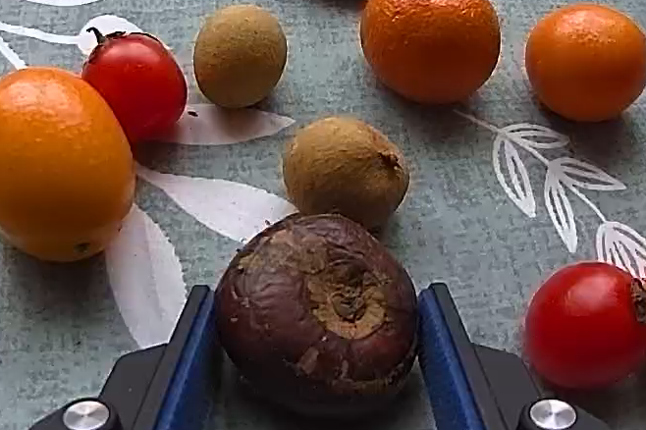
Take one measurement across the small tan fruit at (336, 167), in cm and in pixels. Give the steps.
Physical size ≈ 2.9 cm
Edge pixels: (285, 153), (409, 187)
Size in pixels = √((409 - 285)² + (187 - 153)²) = 129 px
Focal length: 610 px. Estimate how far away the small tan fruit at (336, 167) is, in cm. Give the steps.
Depth = focal length · physical size / size in pixels = 610 · 2.9 / 129 = 13.7 cm
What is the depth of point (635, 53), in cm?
16.1
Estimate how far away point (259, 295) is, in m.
0.107
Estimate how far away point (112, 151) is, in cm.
12.2
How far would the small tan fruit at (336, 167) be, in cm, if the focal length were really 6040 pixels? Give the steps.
Depth = focal length · physical size / size in pixels = 6040 · 2.9 / 129 = 135.8 cm
